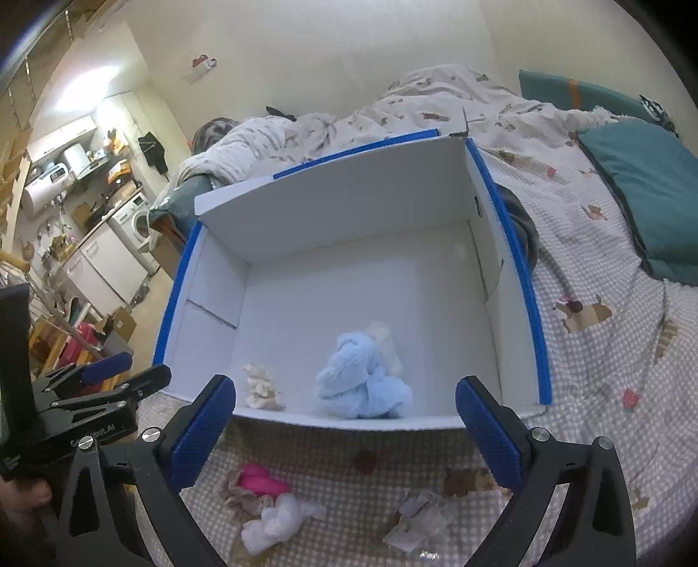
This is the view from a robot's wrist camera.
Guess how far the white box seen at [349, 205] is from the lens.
Around 29.3 cm.

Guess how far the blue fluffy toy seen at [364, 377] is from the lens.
Around 18.5 cm.

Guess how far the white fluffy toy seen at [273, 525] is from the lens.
Around 15.2 cm.

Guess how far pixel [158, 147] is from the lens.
Around 226.4 cm.

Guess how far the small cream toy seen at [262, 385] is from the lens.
Around 26.7 cm.

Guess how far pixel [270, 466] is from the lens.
Around 23.4 cm.

